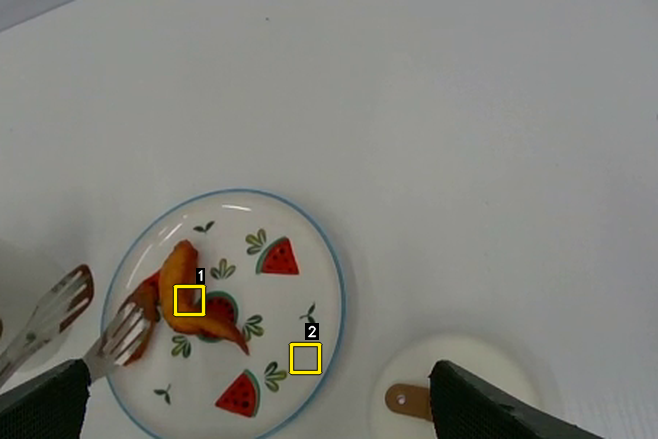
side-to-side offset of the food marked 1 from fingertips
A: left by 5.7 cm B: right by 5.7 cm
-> A
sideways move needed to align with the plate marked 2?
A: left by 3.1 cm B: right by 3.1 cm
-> B
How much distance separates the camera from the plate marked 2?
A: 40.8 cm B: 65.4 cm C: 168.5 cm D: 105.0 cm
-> A
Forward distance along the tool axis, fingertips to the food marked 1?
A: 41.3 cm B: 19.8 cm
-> B
